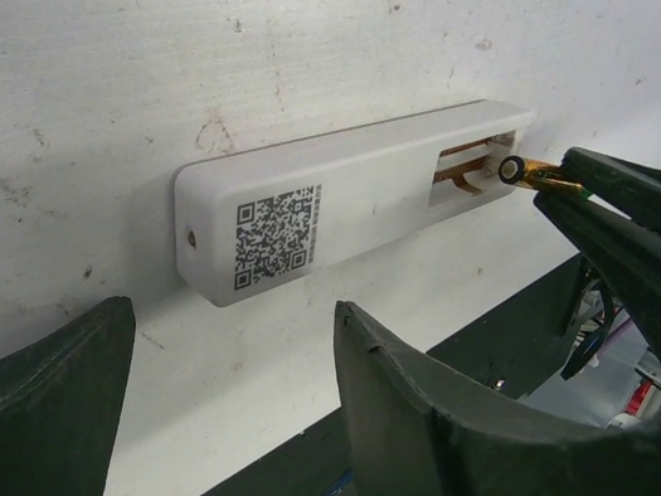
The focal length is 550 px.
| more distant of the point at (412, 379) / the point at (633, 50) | point at (633, 50) |
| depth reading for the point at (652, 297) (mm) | 172 |
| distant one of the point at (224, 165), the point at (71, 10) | point at (224, 165) |
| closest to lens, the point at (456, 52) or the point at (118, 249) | point at (118, 249) |
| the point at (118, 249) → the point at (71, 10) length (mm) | 59 |
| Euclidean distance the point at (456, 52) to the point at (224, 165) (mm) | 108 |
